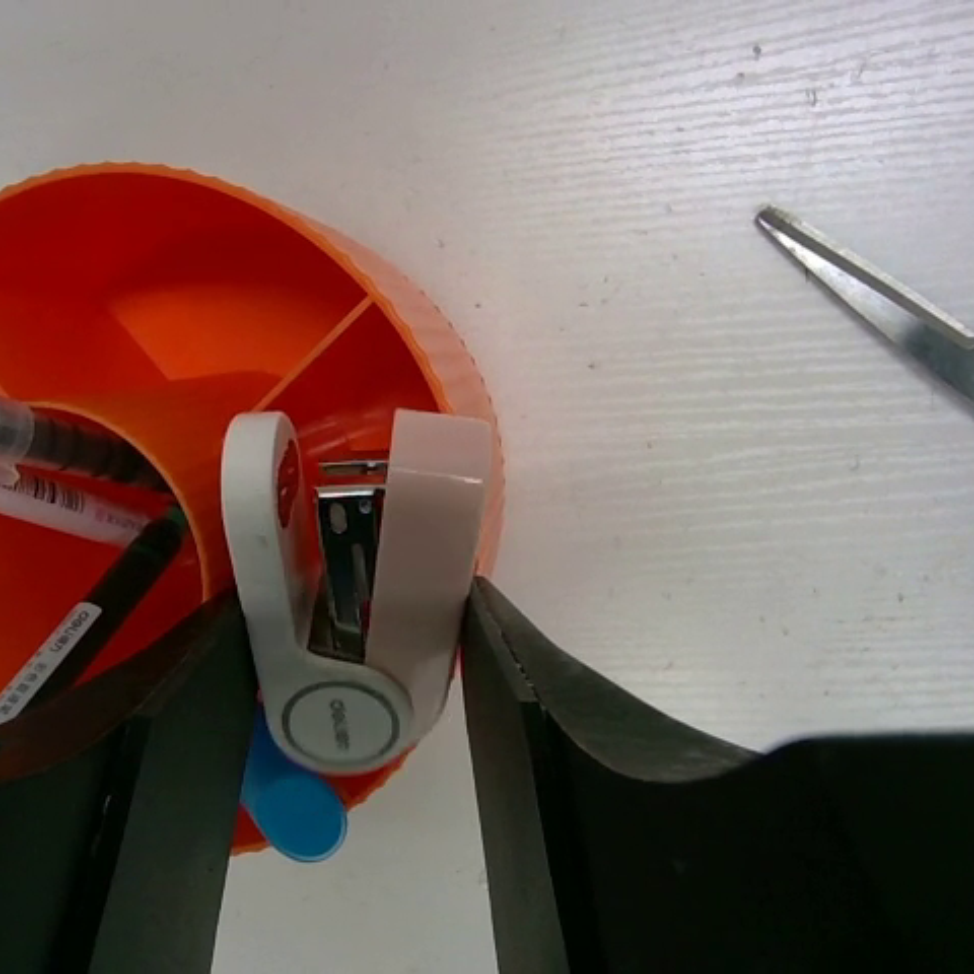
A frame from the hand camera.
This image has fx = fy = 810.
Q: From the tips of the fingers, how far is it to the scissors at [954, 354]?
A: Approximately 18 centimetres.
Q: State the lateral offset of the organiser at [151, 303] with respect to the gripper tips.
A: 6 centimetres to the left.
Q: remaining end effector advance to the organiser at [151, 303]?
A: Approximately 10 centimetres.
